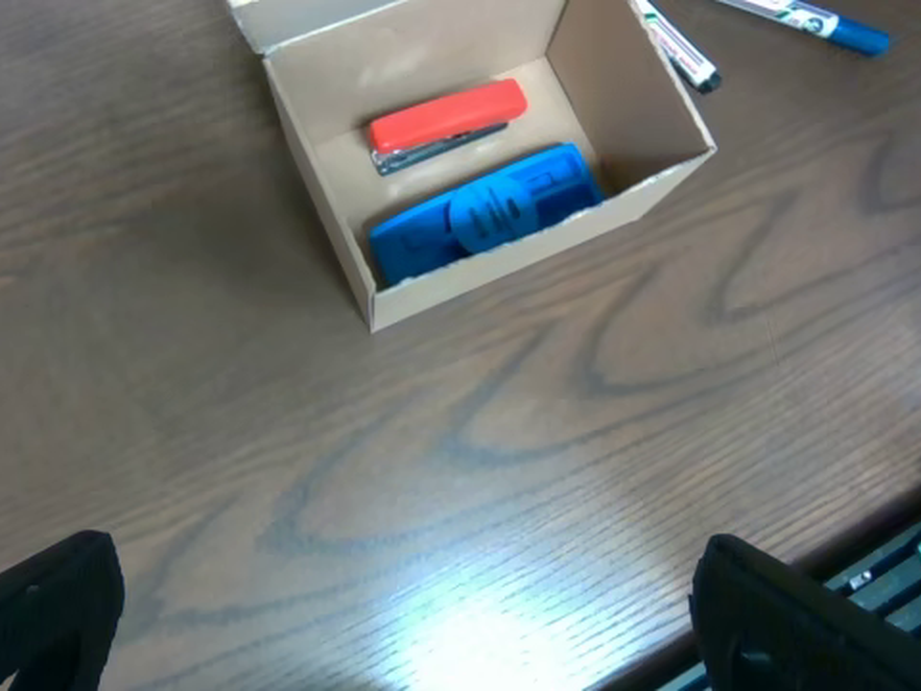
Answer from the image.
[request] What is the vertical displacement of the rail at (870, 571) from the gripper axis in the gripper's frame?
[reply] Down by 0.202 m
[request] How far ahead along the tool axis is the rail at (870, 571) from the TCP?
[reply] Approximately 0.194 m
[request] For alignment with the rail at (870, 571), would you move the gripper left or right?
[reply] Right
